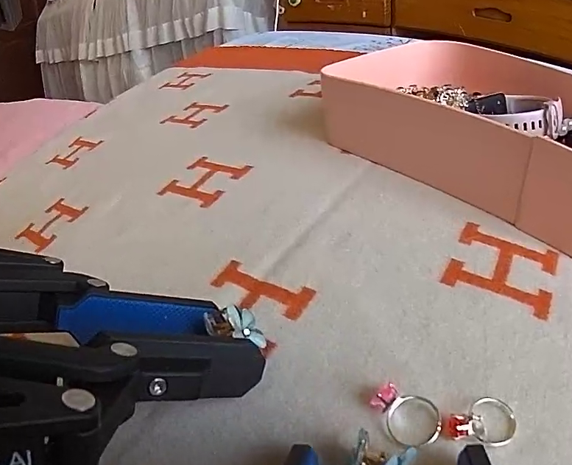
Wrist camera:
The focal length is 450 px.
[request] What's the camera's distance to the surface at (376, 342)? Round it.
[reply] 15 centimeters
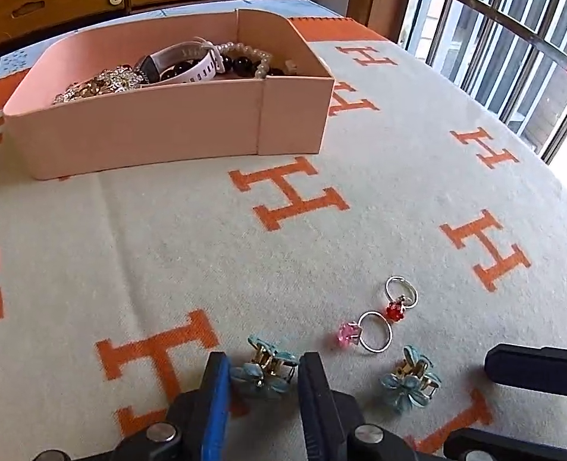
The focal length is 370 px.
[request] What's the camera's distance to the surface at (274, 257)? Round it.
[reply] 16 centimeters
